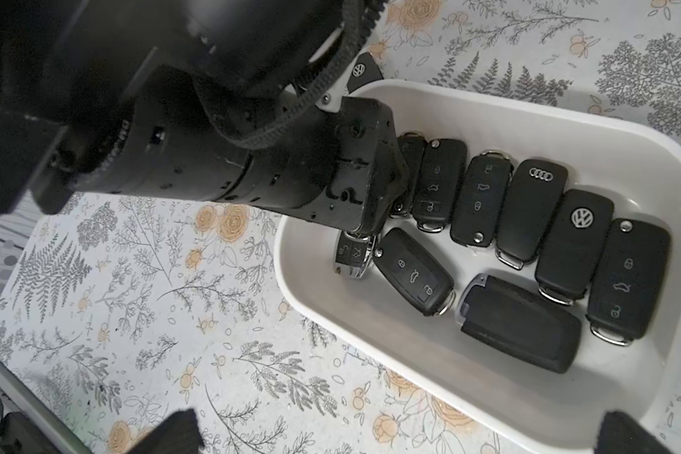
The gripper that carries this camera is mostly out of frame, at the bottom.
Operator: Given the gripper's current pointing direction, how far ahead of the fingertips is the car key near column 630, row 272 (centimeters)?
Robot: 13.5
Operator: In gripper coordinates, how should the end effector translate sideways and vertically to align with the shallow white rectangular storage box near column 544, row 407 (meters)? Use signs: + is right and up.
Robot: [0.086, -0.123]
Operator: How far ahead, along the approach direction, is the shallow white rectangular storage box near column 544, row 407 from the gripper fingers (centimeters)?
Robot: 10.5
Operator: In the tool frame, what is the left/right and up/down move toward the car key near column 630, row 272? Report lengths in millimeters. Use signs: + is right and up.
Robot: [134, -54]
